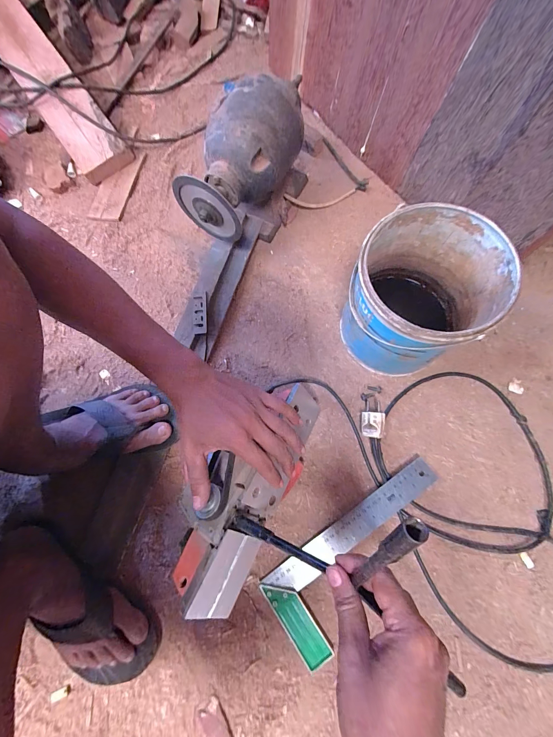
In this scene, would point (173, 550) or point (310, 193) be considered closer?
point (173, 550)

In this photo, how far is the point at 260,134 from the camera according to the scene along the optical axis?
0.442 m

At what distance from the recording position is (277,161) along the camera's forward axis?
48.0cm

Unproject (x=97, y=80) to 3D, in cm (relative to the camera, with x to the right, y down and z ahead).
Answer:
(-45.1, -72.8, 76.3)

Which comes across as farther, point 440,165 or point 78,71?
point 78,71

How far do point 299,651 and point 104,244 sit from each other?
0.782 metres

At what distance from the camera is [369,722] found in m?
0.181

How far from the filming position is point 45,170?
700 mm

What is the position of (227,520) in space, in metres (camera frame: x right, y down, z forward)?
(-0.055, 0.170, 0.339)

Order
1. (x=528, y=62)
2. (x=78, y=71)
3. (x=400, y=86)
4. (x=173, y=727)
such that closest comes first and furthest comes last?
(x=528, y=62)
(x=173, y=727)
(x=400, y=86)
(x=78, y=71)

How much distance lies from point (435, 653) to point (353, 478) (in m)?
0.283

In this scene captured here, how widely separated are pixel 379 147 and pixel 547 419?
0.590m

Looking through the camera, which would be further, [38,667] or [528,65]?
[38,667]

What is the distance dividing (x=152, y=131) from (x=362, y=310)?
73.2 centimetres

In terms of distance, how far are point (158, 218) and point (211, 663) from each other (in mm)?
775

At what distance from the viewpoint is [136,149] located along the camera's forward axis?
0.690m

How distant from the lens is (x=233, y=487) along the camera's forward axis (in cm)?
34.5

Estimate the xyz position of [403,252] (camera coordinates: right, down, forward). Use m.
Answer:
(0.200, -0.183, 0.477)

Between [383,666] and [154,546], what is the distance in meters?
0.373

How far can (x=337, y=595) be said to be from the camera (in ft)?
0.815

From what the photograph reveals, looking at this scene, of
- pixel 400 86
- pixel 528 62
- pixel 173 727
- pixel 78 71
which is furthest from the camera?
pixel 78 71

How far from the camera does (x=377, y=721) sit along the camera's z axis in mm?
178

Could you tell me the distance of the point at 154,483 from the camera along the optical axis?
1.595ft
